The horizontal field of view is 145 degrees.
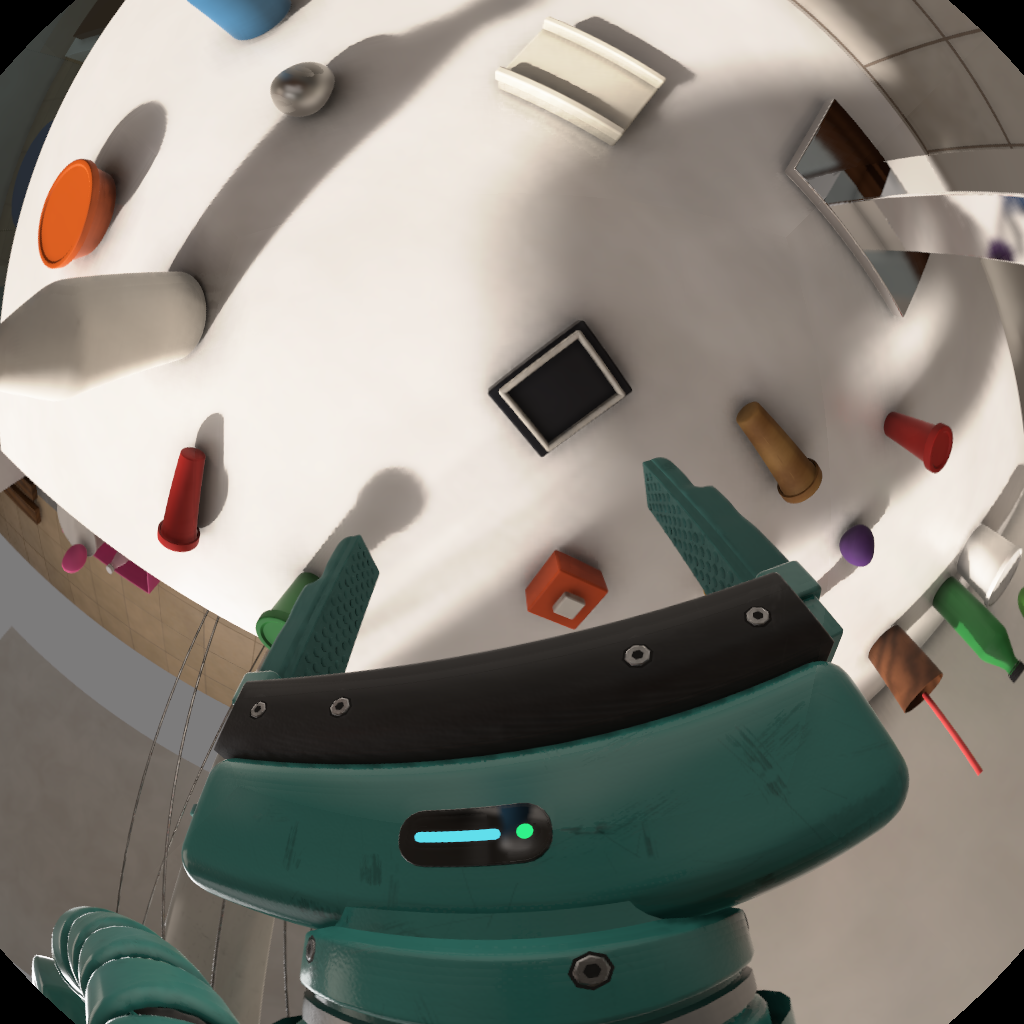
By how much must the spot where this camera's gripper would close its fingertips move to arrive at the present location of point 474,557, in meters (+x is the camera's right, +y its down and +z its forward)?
(-0.028, 0.035, 0.183)

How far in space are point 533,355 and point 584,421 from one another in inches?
2.17

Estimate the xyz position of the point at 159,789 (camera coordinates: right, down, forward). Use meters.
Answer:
(-3.185, 2.508, 2.033)

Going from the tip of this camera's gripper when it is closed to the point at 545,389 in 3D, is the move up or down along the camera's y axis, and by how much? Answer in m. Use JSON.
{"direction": "up", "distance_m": 0.084}

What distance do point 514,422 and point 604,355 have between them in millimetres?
75

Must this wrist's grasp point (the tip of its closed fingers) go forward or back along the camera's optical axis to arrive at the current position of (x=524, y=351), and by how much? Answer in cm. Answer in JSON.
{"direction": "forward", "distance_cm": 10.7}

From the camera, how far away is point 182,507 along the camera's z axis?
0.878 feet

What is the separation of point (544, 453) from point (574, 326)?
89 mm

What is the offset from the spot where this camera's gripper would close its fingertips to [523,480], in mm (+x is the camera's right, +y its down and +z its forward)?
(12, -27, 152)

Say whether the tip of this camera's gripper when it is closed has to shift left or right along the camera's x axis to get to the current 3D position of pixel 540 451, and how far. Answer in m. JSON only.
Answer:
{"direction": "right", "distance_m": 0.023}

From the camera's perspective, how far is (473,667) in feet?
0.207

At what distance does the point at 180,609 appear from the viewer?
4.994 ft

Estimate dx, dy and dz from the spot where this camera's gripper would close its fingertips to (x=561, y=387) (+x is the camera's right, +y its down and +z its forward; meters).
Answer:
(0.036, -0.085, 0.104)

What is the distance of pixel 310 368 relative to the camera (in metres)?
0.255

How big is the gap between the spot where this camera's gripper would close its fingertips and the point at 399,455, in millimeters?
166

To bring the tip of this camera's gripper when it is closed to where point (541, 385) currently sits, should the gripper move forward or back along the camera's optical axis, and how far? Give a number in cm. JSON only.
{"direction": "forward", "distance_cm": 10.3}

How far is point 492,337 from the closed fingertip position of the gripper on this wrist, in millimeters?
158

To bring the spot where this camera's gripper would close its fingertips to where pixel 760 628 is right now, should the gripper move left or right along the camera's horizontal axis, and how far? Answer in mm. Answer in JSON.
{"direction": "right", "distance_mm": 42}

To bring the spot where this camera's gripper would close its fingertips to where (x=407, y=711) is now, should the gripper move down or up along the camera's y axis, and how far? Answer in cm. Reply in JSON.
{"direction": "down", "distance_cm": 2.8}

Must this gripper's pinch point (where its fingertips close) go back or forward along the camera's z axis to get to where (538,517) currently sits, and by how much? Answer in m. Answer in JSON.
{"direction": "forward", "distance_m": 0.168}
